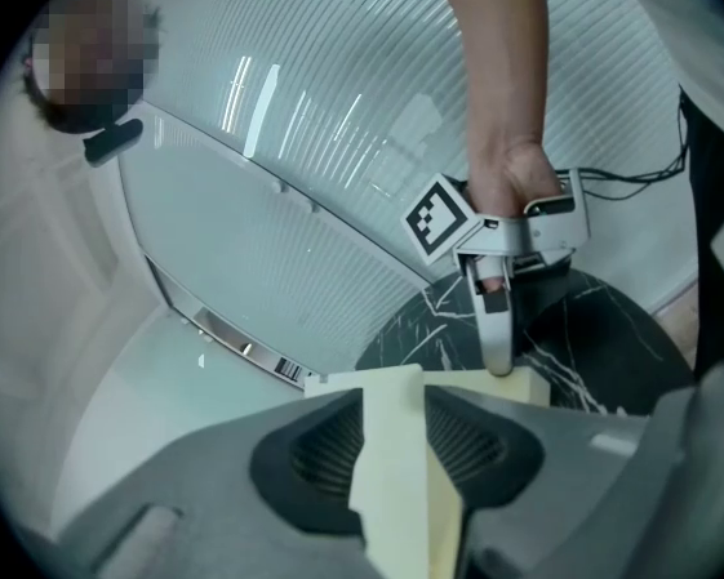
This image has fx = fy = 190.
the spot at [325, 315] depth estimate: 0.814 metres
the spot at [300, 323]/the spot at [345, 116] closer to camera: The spot at [345, 116]
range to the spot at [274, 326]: 1.032 metres
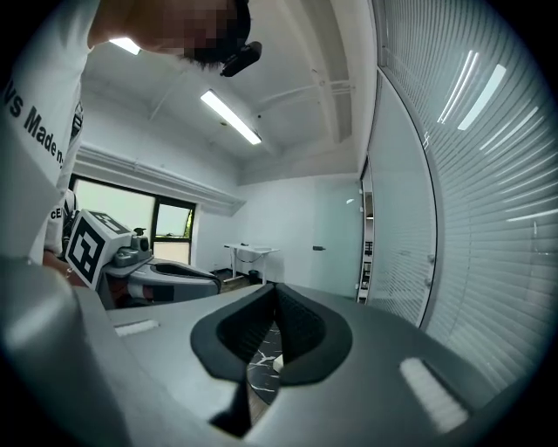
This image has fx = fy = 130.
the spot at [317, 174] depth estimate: 2.756 metres
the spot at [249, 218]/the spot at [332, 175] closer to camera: The spot at [332, 175]
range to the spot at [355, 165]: 2.426 metres
